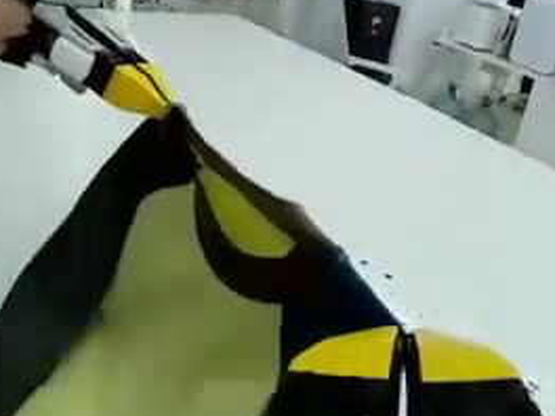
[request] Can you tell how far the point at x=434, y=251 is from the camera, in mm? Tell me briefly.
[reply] Looking through the camera, the point at x=434, y=251 is about 533 millimeters away.
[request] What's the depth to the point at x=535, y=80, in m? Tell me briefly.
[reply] From the viewpoint of this photo, the point at x=535, y=80 is 1.923 meters away.
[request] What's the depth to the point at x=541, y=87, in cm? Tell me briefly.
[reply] The range from the camera to the point at x=541, y=87 is 190.1 centimeters.
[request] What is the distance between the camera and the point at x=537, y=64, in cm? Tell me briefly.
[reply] The distance from the camera to the point at x=537, y=64 is 197.7 centimeters.
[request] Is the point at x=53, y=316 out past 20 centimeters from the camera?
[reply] Yes.
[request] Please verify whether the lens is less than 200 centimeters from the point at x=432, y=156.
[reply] Yes.
